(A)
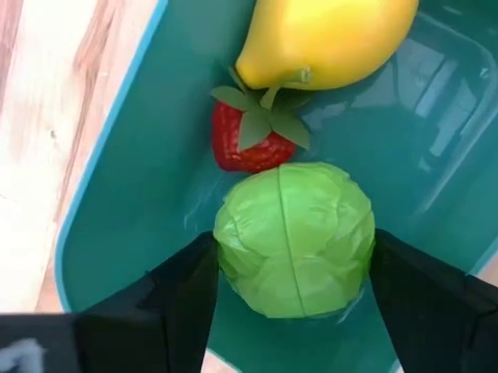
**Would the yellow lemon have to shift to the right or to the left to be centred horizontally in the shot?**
left

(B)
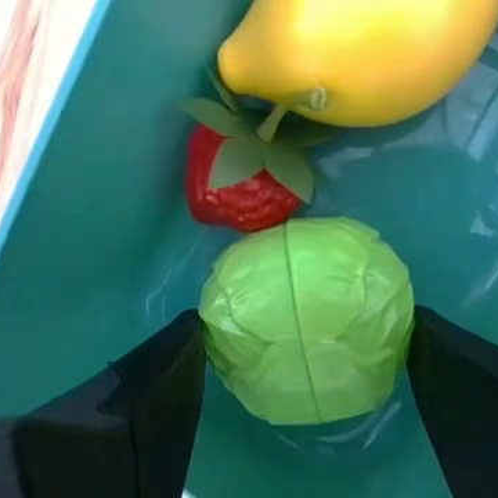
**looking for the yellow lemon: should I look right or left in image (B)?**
right

